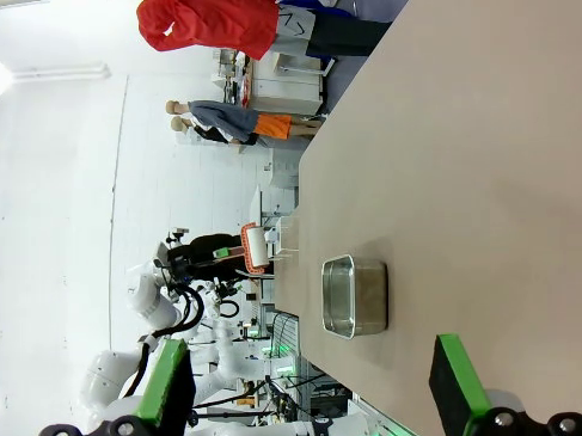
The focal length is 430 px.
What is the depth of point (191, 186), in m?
5.061
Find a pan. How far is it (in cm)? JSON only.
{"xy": [354, 294], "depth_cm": 59.3}
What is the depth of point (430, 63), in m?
0.497
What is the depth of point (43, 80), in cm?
459.8
